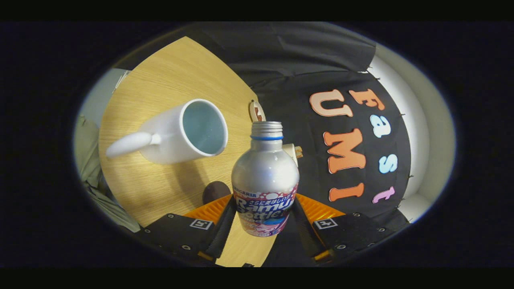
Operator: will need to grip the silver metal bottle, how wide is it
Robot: 61 mm.
